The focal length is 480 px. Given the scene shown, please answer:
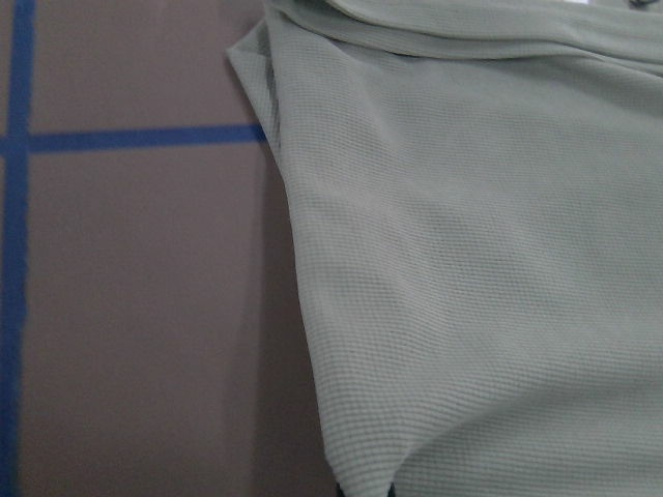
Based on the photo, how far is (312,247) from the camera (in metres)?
0.194

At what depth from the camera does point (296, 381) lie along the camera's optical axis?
7.51 inches

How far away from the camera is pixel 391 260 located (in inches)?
7.77

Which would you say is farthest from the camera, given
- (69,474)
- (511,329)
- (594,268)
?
(594,268)

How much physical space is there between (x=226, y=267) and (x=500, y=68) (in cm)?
18.6

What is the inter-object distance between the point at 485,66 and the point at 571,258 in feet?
0.377

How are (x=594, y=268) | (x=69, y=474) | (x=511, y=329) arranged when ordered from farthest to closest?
(x=594, y=268) > (x=511, y=329) > (x=69, y=474)

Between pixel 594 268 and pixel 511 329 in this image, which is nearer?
pixel 511 329

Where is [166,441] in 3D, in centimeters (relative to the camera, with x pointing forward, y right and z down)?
(17.7, -6.1, 7.0)

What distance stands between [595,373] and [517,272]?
0.166 feet

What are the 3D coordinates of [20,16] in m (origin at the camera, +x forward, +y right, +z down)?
(0.235, -0.154, -0.116)

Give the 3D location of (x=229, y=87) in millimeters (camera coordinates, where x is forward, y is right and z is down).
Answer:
(237, -50, -81)

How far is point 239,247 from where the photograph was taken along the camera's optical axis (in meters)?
0.207

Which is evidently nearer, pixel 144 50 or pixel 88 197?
pixel 88 197

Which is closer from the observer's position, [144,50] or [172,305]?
[172,305]

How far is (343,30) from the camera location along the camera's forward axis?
0.248 m

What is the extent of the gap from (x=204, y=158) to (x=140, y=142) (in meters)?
0.030

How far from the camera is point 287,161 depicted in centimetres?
21.7

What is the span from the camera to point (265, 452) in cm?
18.0

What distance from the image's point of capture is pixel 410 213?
21.6cm

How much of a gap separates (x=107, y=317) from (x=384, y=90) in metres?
0.166

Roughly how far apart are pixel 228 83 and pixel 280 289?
0.109m

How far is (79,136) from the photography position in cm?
21.6
